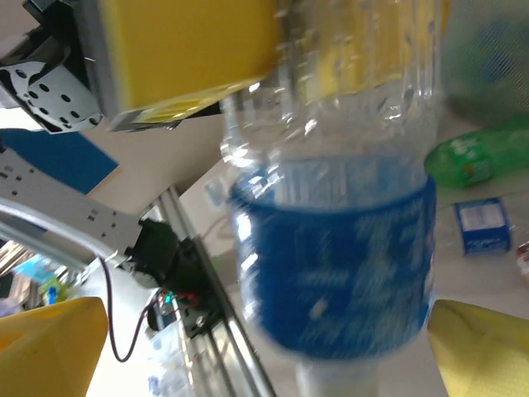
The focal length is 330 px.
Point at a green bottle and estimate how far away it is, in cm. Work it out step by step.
Location: (474, 157)
Endpoints: (474, 131), (490, 179)
Span in the image = √((490 - 474)² + (179 - 131)²) = 51 px
Physical span ≈ 5.9 cm
Depth = focal length · physical span / span in the image = 330 · 5.9 / 51 = 38.2 cm
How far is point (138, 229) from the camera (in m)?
0.457
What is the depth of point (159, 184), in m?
0.792
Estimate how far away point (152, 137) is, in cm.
72.8
